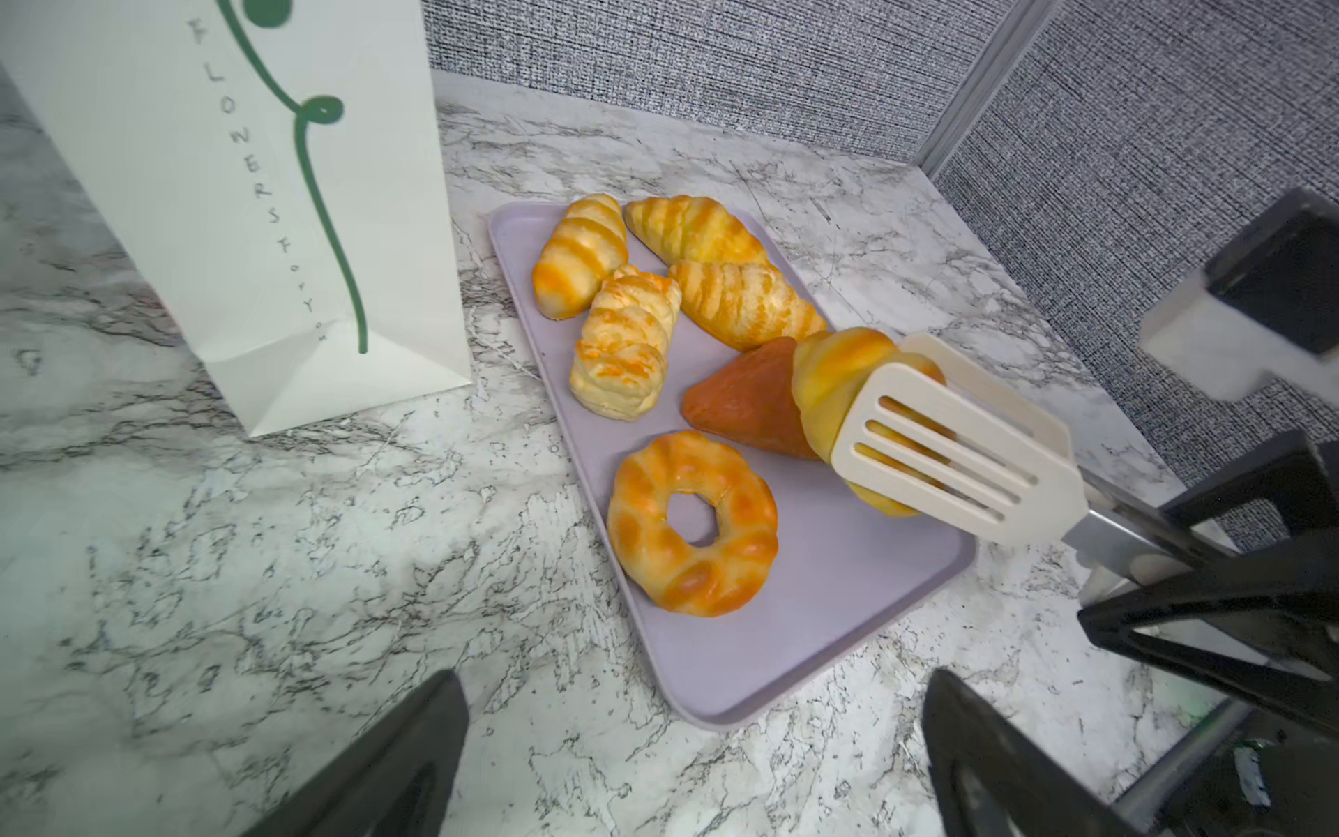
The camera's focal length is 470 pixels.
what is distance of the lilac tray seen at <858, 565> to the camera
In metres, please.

I'd say 0.315 m.

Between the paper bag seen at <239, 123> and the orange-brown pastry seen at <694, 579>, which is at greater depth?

My answer is the orange-brown pastry.

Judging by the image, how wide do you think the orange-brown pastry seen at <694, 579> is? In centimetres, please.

I'd put it at 10.0 cm.

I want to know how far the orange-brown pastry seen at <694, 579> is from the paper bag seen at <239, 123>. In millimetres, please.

Estimated: 250 mm.

